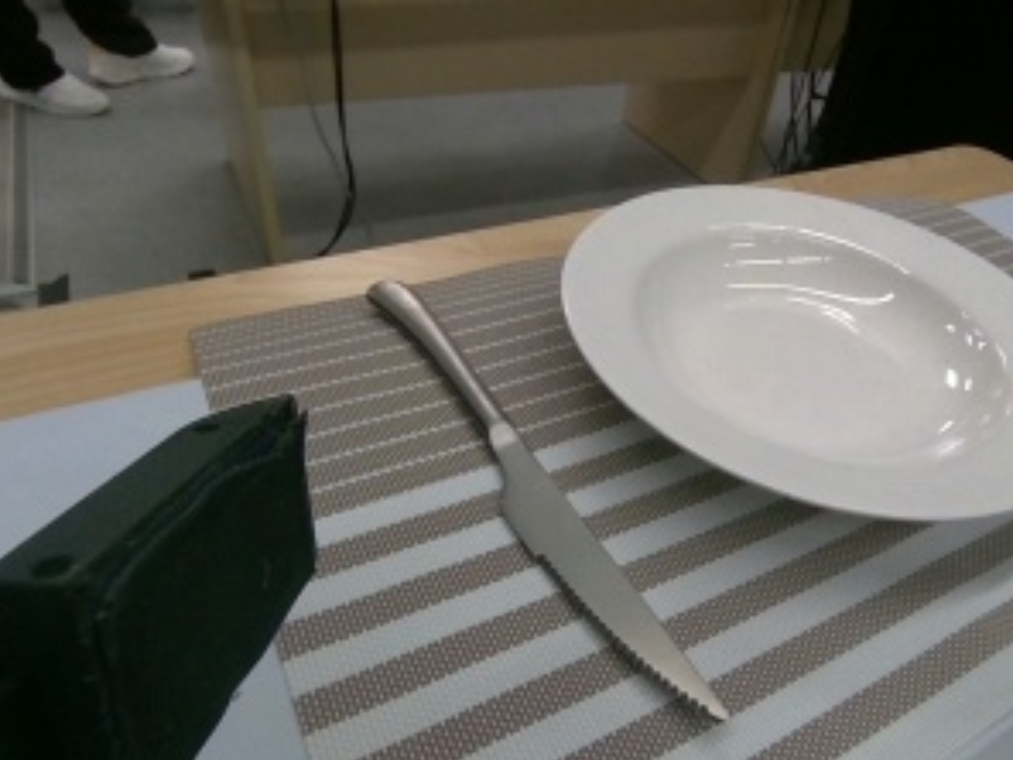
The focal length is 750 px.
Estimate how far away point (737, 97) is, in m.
1.946
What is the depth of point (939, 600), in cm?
24.2
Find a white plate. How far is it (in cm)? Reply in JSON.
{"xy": [840, 357], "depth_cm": 32.8}
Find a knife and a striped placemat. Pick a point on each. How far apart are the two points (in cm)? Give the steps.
Knife: at (542, 518), depth ≈ 24.4 cm
Striped placemat: at (874, 631), depth ≈ 23.2 cm
Difference across the image ≈ 11.0 cm
Depth difference = 24.4 - 23.2 = 1.2 cm
Straight-line distance = √(difference across the image² + depth difference²) = √(11.0² + 1.2²) = 11.1 cm
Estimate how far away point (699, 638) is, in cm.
22.3
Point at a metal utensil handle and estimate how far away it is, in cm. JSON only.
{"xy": [391, 296], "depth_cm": 32.4}
